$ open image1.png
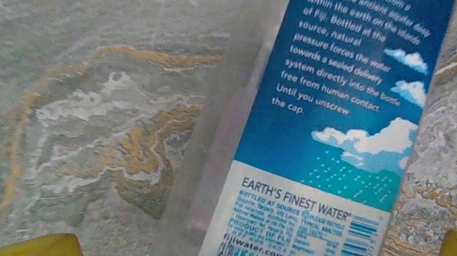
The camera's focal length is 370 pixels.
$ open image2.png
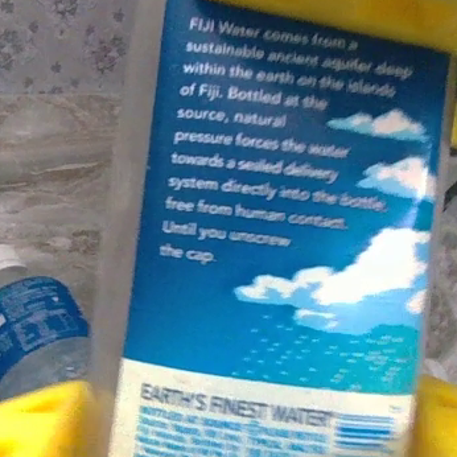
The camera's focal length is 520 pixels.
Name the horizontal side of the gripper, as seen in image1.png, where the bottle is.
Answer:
right
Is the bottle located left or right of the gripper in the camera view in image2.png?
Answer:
left
